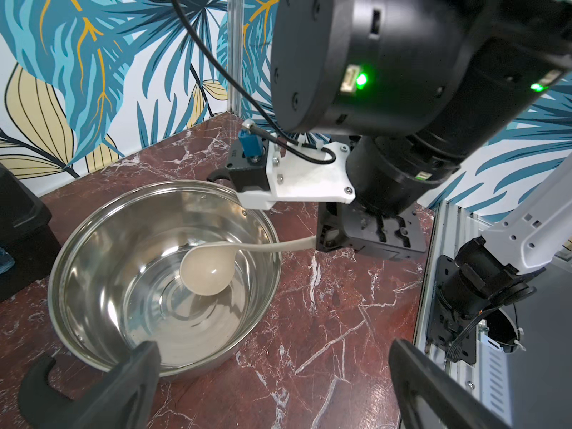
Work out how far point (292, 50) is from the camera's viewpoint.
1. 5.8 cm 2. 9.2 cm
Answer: 2
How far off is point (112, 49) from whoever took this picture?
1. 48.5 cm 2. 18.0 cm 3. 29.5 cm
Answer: 1
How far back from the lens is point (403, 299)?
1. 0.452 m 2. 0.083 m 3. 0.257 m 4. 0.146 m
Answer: 1
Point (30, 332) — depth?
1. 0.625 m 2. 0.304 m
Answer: 2
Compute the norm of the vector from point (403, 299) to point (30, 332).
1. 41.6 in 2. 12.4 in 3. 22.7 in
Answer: 3
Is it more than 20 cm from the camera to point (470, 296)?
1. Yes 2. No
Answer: 1
